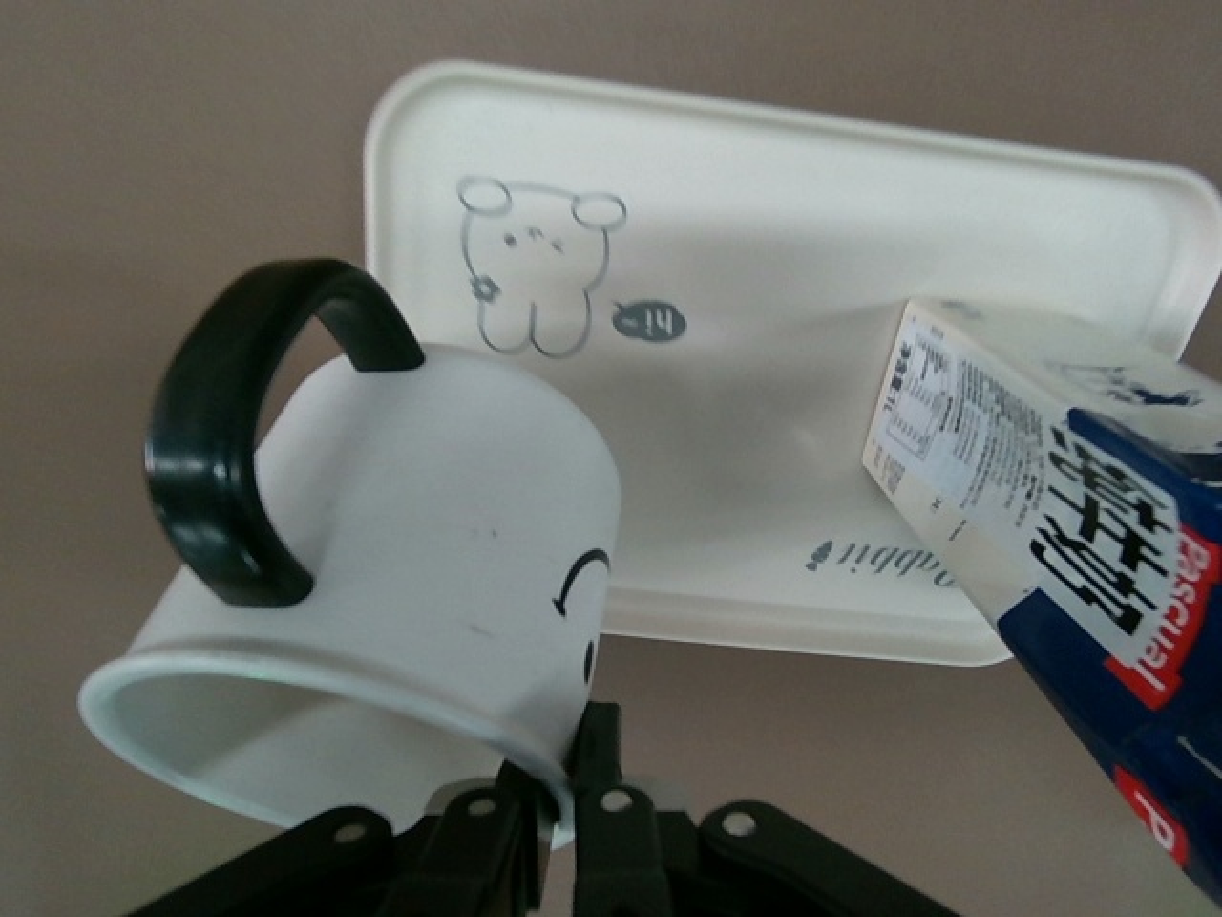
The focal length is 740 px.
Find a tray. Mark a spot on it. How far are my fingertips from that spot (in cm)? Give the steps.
Where the fingertips would meet: pixel (570, 746), depth: about 16.4 cm
Tray: pixel (701, 266), depth: about 27.2 cm
Forward = object depth - fingertip depth = 27.2 - 16.4 = 10.8 cm
Right of the fingertips: about 4.1 cm
Down from the fingertips: about -13.6 cm
Distance = sqrt(forward^2 + right^2 + down^2) = sqrt(10.8^2 + 4.1^2 + (-13.6)^2) = 17.8 cm
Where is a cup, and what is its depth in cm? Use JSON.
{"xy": [371, 635], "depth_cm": 11.2}
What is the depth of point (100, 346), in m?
0.287
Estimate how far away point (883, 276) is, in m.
0.274
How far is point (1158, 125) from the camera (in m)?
0.254
